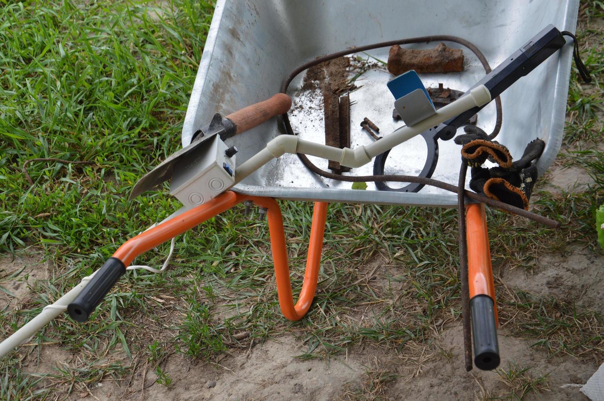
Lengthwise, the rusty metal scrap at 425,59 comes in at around 0.17 metres.
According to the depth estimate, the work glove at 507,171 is 1.26 metres from the camera.
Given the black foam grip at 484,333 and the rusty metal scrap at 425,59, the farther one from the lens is the rusty metal scrap.
